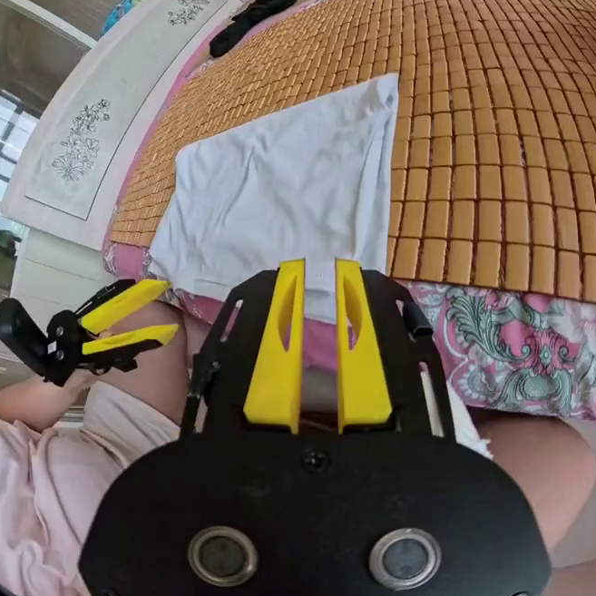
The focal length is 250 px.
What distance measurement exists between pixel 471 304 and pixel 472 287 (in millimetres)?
16

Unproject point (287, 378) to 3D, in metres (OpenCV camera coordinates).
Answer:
(-0.003, 0.023, 0.072)

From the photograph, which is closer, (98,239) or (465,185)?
(465,185)

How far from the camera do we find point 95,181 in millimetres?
861

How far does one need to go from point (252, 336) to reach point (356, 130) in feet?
1.020

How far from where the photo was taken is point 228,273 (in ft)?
1.210

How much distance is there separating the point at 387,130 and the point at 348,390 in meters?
0.305

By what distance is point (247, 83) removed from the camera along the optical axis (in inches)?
19.33

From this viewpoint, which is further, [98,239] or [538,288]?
[98,239]

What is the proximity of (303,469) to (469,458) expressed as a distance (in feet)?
0.123

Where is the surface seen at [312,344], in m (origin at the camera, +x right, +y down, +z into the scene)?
(0.017, 0.055, 0.300)

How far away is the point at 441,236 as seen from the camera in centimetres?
21.2

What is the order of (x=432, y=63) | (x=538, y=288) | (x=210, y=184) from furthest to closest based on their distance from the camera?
(x=210, y=184) → (x=432, y=63) → (x=538, y=288)

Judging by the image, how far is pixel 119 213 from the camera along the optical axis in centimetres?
85.1

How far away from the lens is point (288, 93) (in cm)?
38.6

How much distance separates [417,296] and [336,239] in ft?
0.353

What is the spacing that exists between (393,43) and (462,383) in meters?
0.505

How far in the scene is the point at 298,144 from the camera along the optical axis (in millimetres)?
329

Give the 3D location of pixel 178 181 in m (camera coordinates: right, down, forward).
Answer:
(-0.269, -0.246, 0.491)

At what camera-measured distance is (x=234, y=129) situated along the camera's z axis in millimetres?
430

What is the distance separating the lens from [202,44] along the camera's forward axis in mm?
933

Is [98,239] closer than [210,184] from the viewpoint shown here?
No

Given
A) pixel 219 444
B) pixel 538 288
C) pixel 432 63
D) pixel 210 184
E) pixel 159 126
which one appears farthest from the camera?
pixel 159 126
